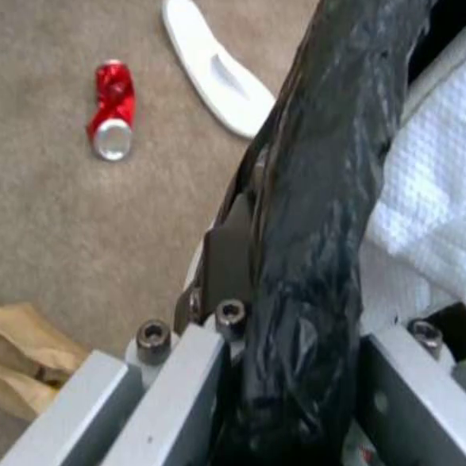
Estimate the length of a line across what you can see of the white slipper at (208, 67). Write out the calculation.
Real size ≈ 7.3 cm
Edges: (192, 81), (227, 52)
Apparent size = √((227 − 192)² + (81 − 52)²) = 45 px
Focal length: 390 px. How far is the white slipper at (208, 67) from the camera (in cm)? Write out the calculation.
Depth = focal length × real size / apparent size = 390 × 7.3 / 45 = 63.3 cm
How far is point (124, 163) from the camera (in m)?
0.569
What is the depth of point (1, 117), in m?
0.548
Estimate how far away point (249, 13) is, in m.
0.782
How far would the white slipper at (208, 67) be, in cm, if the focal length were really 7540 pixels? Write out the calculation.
Depth = focal length × real size / apparent size = 7540 × 7.3 / 45 = 1223.2 cm
